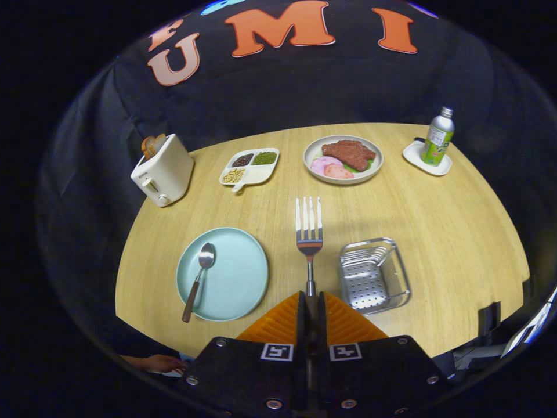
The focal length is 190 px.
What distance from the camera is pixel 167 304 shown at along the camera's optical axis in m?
0.336

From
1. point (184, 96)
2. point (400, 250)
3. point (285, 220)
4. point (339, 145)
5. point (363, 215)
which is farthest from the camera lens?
point (184, 96)

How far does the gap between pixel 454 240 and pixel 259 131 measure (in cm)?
80.2

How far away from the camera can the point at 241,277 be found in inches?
12.99

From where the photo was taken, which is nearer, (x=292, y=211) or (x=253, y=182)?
(x=292, y=211)

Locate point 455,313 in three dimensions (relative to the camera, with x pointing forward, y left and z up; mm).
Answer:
(162, -287, -206)

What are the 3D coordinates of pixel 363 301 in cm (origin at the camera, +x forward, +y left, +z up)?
(23.9, -12.5, -16.5)

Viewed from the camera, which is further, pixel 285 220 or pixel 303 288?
pixel 285 220

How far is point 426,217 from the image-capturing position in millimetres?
299

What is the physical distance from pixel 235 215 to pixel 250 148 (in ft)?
1.088

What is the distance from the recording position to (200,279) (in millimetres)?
348

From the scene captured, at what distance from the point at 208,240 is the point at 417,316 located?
438mm

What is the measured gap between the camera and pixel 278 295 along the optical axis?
297 mm

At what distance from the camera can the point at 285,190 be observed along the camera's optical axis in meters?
0.452

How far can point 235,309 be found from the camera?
28.9 centimetres

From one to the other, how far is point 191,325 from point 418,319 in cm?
43.1

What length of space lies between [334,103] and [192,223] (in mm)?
661

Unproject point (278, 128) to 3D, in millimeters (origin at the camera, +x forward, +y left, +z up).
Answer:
(731, 14, 387)

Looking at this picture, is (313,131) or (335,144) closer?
(335,144)

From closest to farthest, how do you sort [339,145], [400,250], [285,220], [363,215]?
[400,250] < [363,215] < [285,220] < [339,145]

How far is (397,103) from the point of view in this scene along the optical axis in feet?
1.694

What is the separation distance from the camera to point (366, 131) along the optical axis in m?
0.547

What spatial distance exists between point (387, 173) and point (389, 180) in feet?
0.092
